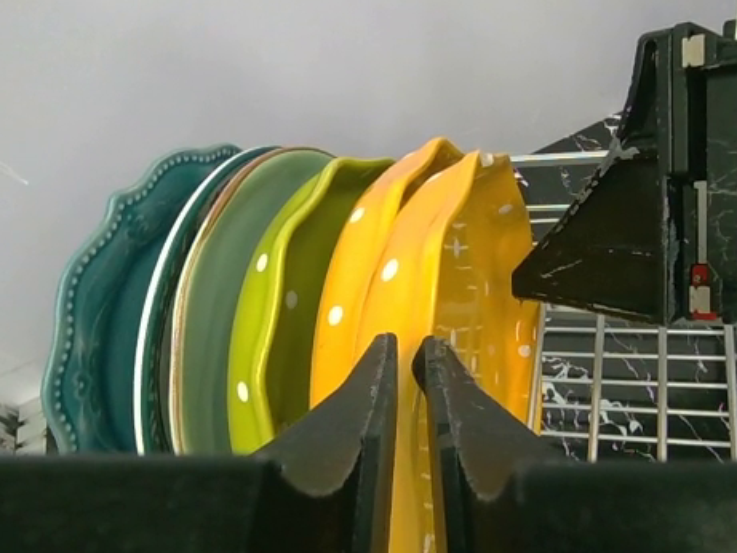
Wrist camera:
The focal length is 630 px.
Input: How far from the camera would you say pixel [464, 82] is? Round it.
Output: 24 in
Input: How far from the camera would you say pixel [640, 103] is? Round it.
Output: 8 in
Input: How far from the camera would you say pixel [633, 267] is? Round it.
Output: 9 in
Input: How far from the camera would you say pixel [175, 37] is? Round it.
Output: 20 in
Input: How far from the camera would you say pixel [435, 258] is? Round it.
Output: 7 in
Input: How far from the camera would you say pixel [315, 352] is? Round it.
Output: 8 in
